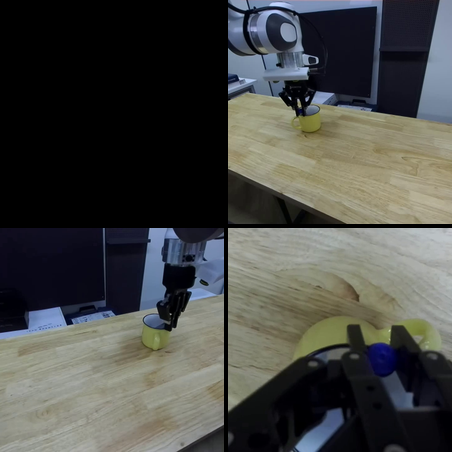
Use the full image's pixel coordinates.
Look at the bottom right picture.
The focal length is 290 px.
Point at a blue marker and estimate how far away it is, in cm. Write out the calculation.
Pixel: (383, 360)
Endpoints: (377, 343), (390, 374)
Apparent span = √((390 - 377)² + (374 - 343)²) = 34 px
True span ≈ 1.7 cm
Depth = focal length · true span / apparent span = 290 · 1.7 / 34 = 14.5 cm
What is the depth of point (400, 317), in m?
0.263
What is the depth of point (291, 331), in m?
0.265
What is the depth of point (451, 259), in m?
0.249
